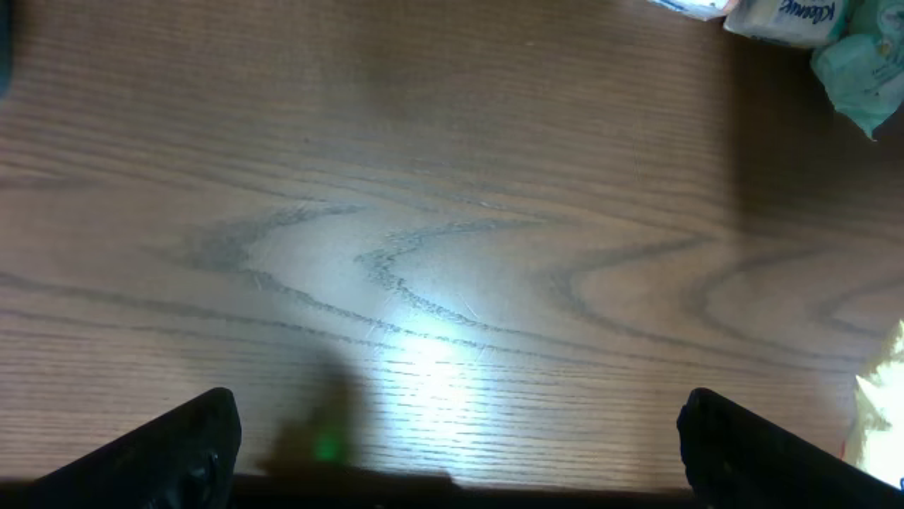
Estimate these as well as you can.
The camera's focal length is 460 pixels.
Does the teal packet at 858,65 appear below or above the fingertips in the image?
Above.

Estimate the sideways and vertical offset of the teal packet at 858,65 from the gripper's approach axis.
Right: 0.218 m; up: 0.056 m.

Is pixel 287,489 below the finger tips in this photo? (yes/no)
Yes.

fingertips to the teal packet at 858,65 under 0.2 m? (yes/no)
No.

